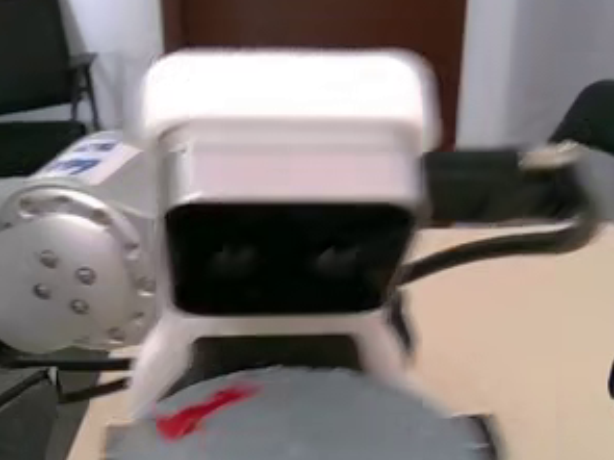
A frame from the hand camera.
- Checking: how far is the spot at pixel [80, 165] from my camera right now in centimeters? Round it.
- 24 cm
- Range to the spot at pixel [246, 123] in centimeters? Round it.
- 12 cm
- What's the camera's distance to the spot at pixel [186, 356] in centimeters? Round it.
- 15 cm
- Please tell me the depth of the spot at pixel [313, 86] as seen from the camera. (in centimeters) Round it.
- 12 cm
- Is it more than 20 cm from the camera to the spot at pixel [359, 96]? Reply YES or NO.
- NO
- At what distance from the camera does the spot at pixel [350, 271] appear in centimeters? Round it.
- 14 cm
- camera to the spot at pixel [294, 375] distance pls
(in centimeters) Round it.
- 12 cm
